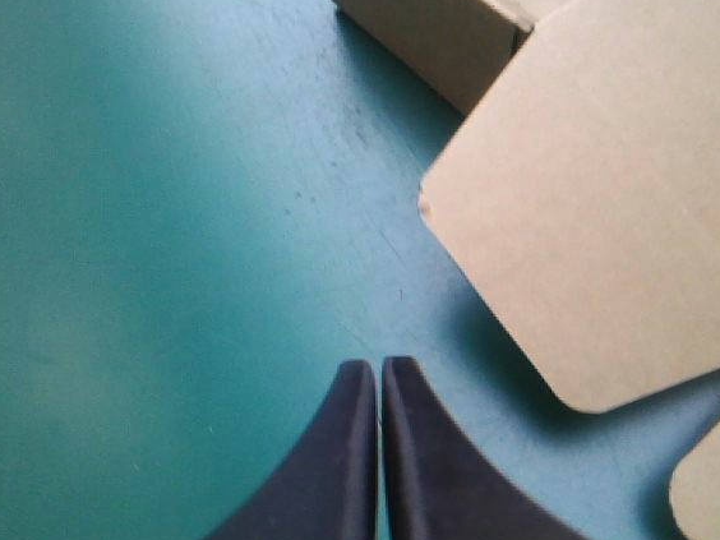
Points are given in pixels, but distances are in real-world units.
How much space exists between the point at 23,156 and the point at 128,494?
251 millimetres

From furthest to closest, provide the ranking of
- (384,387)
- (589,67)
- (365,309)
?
(365,309), (589,67), (384,387)

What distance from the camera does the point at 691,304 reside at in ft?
0.816

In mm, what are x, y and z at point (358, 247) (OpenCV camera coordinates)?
(-1, -13, 367)

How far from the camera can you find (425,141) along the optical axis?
1.293 feet

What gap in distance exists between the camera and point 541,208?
0.268 meters

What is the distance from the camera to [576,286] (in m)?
0.264

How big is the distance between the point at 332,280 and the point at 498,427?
0.119 m

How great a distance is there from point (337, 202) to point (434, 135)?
76 mm

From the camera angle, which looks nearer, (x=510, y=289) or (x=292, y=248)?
(x=510, y=289)

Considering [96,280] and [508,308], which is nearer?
[508,308]

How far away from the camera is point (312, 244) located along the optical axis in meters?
0.373

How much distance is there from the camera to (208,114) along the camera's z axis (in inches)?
17.04

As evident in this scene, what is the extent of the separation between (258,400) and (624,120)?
22.0 cm

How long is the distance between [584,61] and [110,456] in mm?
294

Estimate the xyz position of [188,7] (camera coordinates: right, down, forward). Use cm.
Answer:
(-13.3, -20.5, 48.7)

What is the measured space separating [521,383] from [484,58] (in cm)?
16.8

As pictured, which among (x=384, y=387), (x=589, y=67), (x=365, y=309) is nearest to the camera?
(x=384, y=387)

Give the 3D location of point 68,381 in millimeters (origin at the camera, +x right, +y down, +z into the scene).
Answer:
(-160, 61, 356)

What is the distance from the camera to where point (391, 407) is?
98mm

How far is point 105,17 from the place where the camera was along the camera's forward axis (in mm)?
495

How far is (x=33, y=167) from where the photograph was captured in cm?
43.3
